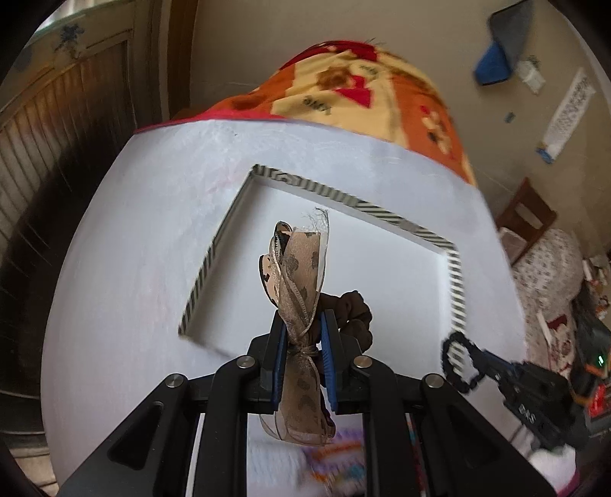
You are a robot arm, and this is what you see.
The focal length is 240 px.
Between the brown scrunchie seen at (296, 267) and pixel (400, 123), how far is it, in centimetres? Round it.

The real-world distance between pixel (400, 123) and the brown scrunchie seen at (296, 267) is approximately 45 centimetres.

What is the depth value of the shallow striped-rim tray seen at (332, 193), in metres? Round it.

Seen from the camera, the shallow striped-rim tray seen at (332, 193) lies at a depth of 0.31 metres.

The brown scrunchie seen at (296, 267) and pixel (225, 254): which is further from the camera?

In this photo, of the brown scrunchie seen at (296, 267) and pixel (225, 254), the more distant one is pixel (225, 254).

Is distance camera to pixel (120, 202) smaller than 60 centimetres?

yes

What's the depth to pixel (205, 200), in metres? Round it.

The camera is separated from pixel (205, 200) by 0.29 metres.

